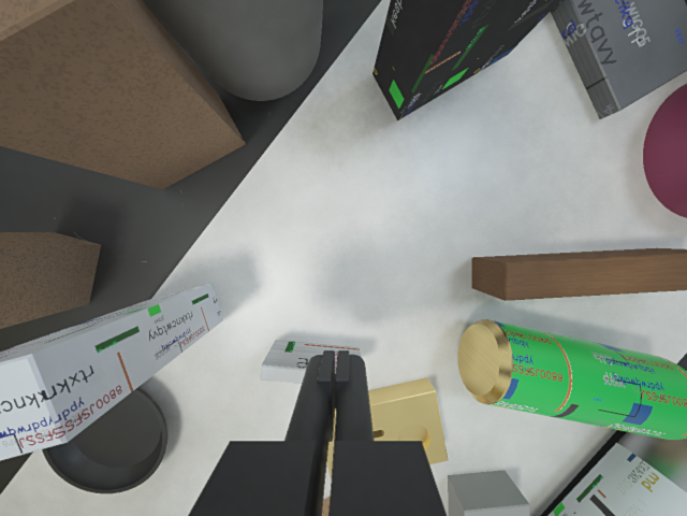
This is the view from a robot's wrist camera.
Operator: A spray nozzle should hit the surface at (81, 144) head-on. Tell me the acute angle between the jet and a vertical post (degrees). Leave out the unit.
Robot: 90
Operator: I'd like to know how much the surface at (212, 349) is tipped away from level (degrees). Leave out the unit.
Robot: 0
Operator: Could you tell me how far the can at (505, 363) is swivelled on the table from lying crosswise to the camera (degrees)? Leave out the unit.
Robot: 13
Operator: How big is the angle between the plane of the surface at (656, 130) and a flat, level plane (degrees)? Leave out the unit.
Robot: 88
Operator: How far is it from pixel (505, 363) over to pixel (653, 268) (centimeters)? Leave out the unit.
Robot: 11.2
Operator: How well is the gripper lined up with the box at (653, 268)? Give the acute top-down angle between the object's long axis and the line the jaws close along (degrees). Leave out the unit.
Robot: 1
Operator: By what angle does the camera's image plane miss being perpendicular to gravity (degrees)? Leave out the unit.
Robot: 6
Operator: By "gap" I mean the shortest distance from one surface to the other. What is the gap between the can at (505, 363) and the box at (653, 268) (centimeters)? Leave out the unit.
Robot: 1.7
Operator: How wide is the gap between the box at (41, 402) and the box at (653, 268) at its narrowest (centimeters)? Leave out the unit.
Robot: 18.6
